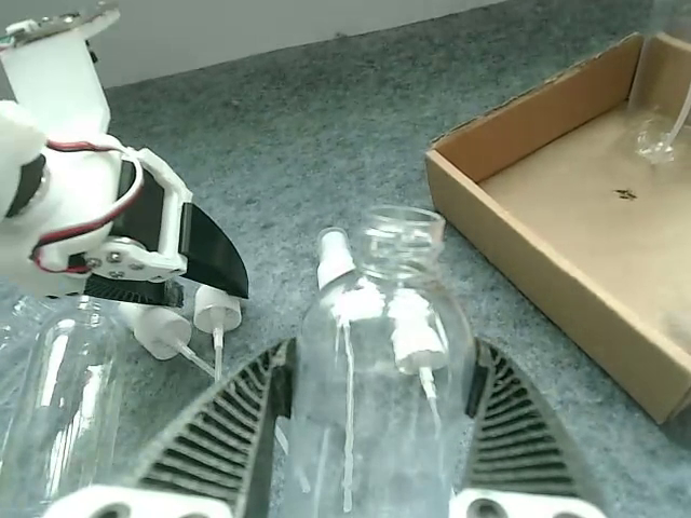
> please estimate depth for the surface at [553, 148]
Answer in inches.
~11.2 inches
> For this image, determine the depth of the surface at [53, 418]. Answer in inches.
~9.4 inches
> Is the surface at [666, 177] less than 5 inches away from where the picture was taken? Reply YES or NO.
NO
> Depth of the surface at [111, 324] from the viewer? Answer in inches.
~10.6 inches
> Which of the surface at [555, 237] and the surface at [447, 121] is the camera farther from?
the surface at [447, 121]
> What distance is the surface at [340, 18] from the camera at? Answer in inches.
~16.1 inches
